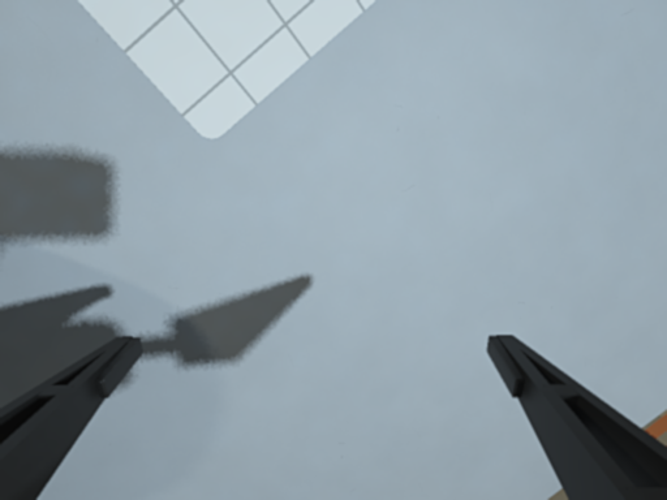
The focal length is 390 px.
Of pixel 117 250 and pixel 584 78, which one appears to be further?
pixel 584 78

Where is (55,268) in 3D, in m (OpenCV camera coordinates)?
(-0.139, 0.009, 0.196)

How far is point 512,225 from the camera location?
0.792ft

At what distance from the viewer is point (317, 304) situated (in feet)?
0.76

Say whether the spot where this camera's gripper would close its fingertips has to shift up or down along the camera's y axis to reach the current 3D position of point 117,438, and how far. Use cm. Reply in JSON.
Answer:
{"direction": "down", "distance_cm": 8.2}

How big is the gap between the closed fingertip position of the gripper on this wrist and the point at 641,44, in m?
0.25

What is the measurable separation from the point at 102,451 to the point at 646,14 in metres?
0.40

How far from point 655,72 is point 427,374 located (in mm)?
227

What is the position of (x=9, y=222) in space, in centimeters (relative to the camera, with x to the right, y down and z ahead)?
(-15.3, -1.3, 18.6)

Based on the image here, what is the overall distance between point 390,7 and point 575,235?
0.18m

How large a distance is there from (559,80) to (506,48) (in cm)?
3.8

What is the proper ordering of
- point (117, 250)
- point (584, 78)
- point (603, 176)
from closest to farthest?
point (117, 250), point (584, 78), point (603, 176)

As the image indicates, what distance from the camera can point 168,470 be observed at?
0.804ft

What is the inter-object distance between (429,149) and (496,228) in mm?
68

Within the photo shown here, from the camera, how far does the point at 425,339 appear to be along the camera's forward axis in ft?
0.83

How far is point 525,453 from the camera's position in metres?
0.30

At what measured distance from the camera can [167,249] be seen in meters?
0.20

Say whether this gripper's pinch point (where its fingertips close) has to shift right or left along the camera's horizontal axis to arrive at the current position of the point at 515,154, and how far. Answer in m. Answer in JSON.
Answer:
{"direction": "right", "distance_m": 0.111}

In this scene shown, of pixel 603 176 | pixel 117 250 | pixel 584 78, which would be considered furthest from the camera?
pixel 603 176

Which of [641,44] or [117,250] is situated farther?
[641,44]

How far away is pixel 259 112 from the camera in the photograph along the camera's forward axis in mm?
193

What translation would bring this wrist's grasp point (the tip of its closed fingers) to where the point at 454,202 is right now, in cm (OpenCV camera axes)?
(7.6, -5.6, 11.0)

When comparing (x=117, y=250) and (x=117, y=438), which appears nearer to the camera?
(x=117, y=250)

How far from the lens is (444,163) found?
0.22m

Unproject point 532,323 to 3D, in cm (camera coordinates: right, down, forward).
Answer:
(13.5, 5.0, 26.8)

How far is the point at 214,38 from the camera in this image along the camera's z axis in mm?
180
